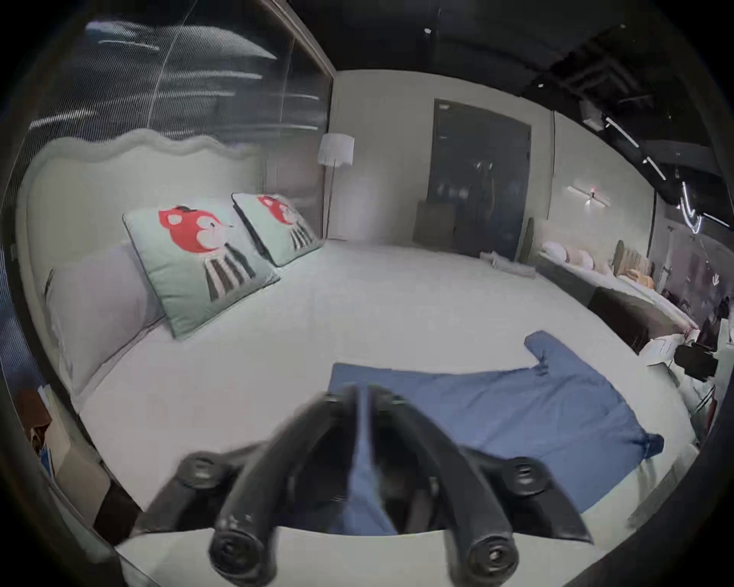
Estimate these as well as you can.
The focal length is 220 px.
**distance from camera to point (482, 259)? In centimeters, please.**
127.6 centimeters.

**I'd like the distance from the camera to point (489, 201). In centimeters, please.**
247.0 centimeters.

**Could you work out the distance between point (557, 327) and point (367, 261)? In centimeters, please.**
83.1 centimeters.

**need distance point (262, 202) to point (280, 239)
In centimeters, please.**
21.1 centimeters.

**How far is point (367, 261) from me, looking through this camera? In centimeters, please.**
99.8 centimeters.

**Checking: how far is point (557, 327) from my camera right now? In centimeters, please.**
54.1 centimeters.

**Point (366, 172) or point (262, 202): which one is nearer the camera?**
Point (262, 202).

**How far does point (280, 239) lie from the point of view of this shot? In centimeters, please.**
88.6 centimeters.

